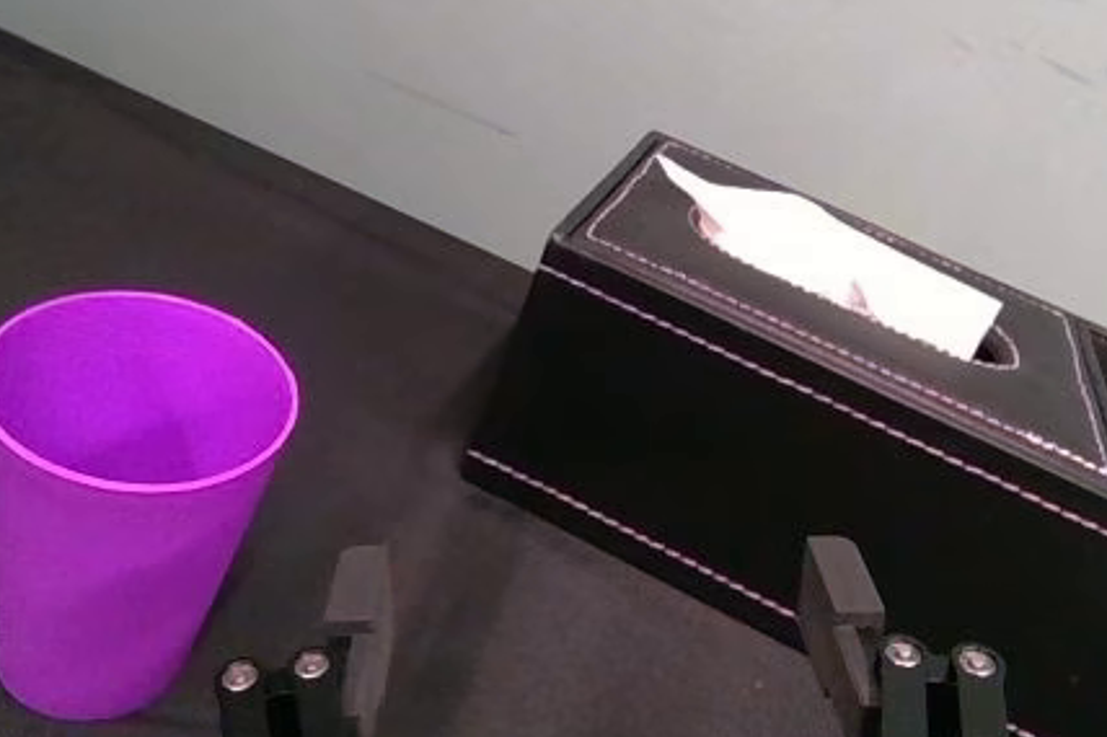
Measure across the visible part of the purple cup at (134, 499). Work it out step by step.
Actual size ~ 9.5 cm
Edges: (134, 293), (134, 709)
Size in the image = 709 - 293 = 416 px
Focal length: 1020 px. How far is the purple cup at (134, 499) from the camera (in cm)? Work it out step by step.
Depth = focal length * actual size / size in the image = 1020 * 9.5 / 416 = 23.3 cm
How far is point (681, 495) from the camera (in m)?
0.31
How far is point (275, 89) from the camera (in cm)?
78.8
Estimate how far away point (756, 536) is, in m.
0.31
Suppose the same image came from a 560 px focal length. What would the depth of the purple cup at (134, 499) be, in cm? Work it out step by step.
Depth = focal length * actual size / size in the image = 560 * 9.5 / 416 = 12.8 cm
